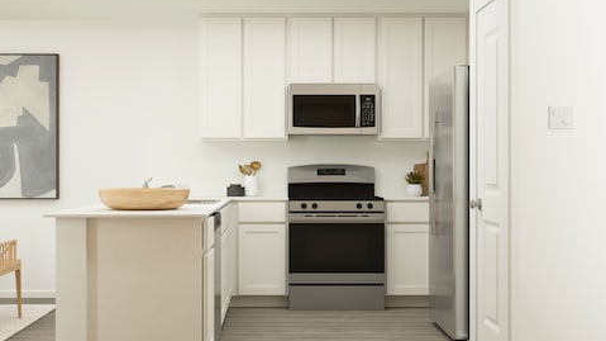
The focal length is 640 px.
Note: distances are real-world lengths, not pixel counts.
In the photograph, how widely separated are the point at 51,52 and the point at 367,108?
2802mm

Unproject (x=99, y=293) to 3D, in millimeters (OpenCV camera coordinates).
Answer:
(-975, 587, 3001)

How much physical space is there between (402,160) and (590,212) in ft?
8.66

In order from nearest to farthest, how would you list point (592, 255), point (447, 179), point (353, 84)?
point (592, 255) < point (447, 179) < point (353, 84)

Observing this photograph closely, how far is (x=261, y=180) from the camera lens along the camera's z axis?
563cm

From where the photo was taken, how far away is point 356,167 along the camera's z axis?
5.58 m

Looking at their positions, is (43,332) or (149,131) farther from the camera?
(149,131)

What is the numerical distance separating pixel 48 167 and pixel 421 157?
10.7 feet

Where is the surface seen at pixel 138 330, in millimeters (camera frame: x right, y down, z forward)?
(-787, 763, 3007)

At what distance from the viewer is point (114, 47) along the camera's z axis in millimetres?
5548

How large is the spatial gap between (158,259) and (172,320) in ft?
0.98

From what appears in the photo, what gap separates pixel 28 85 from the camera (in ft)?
17.9

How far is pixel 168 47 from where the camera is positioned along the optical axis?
5.57 metres

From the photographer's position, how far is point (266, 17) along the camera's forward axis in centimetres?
530

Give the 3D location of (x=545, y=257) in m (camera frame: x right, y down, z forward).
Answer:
(1.15, 0.41, 3.07)

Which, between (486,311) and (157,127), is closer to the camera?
(486,311)

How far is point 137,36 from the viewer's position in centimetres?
556

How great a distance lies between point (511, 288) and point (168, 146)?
338 centimetres

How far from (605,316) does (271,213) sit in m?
2.67

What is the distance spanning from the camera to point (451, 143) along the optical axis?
3.93 m

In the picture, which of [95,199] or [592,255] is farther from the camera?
[95,199]

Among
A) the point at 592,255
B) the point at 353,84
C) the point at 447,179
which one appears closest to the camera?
the point at 592,255

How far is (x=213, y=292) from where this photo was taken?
11.0 feet
